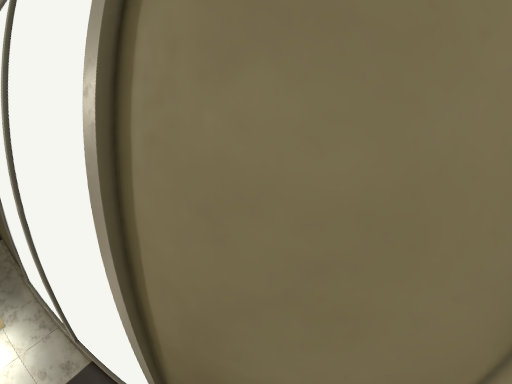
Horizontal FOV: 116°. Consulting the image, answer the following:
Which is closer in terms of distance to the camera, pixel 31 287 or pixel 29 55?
pixel 29 55

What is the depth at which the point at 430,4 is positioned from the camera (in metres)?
0.165

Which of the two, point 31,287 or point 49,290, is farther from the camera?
point 31,287

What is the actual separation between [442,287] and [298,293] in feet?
0.665

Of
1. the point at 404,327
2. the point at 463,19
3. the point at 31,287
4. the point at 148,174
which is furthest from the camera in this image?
the point at 31,287

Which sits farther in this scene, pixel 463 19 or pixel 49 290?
pixel 49 290

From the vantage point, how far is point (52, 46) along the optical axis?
408 mm

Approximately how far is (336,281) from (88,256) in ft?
2.090

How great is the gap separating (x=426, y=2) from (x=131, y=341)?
0.948m

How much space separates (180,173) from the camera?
358 millimetres

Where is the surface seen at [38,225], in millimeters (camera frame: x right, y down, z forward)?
(-898, 138, 768)

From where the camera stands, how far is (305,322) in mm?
353

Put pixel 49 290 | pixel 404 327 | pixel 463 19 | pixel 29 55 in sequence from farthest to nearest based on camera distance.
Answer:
pixel 49 290 > pixel 29 55 > pixel 404 327 > pixel 463 19

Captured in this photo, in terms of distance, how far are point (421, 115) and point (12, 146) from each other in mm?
1327

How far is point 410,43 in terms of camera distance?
0.191 meters

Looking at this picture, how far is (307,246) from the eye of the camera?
311mm

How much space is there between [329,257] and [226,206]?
152 millimetres

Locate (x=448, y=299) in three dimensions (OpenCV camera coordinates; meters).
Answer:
(0.257, 0.144, 0.248)

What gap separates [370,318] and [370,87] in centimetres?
30.1

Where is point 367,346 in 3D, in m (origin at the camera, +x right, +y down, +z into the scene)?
(0.176, 0.244, 0.321)

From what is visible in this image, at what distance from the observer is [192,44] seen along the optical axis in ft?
0.939

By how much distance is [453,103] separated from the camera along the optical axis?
19.1 centimetres

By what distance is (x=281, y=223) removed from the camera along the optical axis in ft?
1.035
